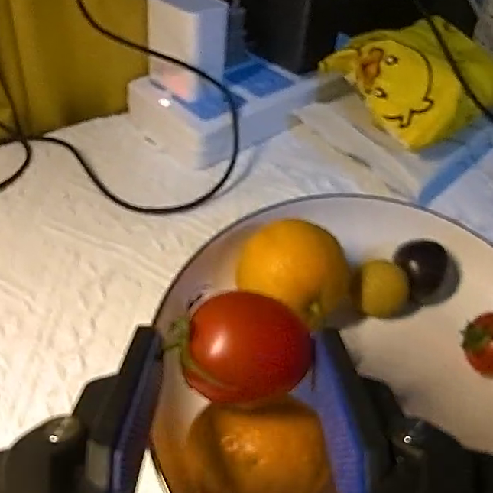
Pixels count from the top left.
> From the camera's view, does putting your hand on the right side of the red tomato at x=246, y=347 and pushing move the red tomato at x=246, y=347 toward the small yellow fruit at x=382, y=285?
no
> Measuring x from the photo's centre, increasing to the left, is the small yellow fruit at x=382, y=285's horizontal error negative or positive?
negative
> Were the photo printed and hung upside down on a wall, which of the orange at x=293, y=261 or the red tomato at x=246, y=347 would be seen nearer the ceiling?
the red tomato
